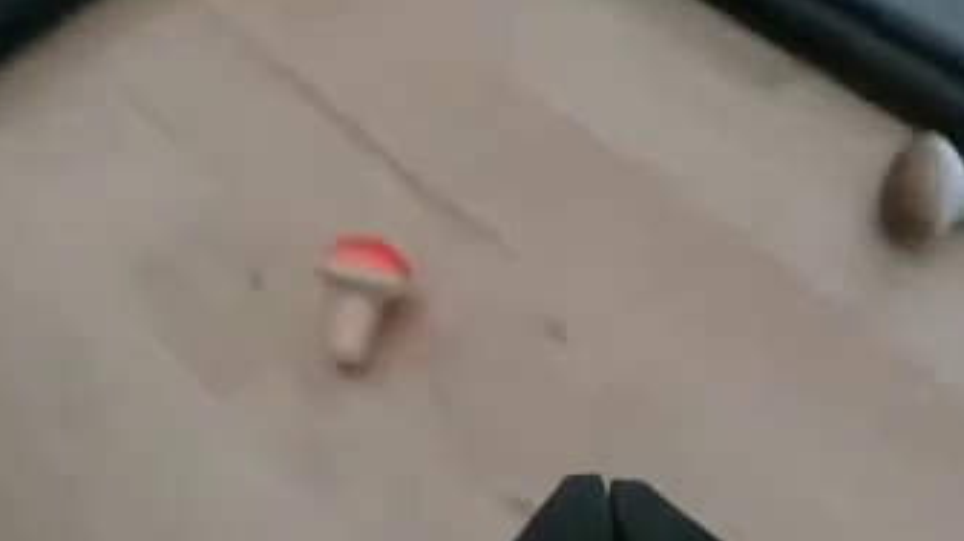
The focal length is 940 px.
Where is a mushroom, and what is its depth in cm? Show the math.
Position in the image: (364, 271)
Endpoints: (329, 336), (386, 242)
Size in the image = sqrt((386 - 329)^2 + (336 - 242)^2) = 110 px
Actual size: about 3.2 cm
Distance from the camera = focal length * actual size / size in the image = 940 * 3.2 / 110 = 27.3 cm
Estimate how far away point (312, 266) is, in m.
0.29
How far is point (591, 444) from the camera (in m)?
0.25
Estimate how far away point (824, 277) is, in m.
0.27
